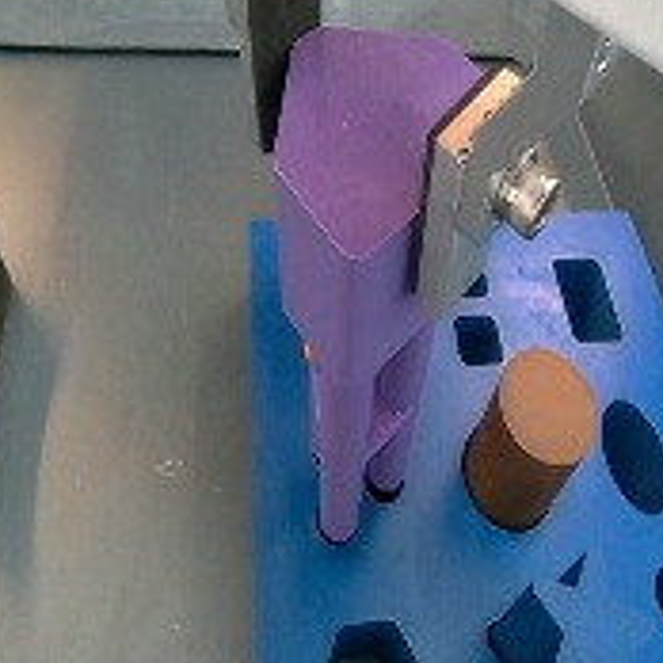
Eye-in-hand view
range to the point at (257, 264):
32.1 cm
camera depth of the point at (455, 371):
30.4 cm
camera-to-point at (443, 577) distance:
25.9 cm
extra depth of the point at (603, 135) over the point at (348, 504):
22.1 cm
the point at (142, 234) camera range:
39.0 cm
the point at (17, 245) depth:
37.8 cm
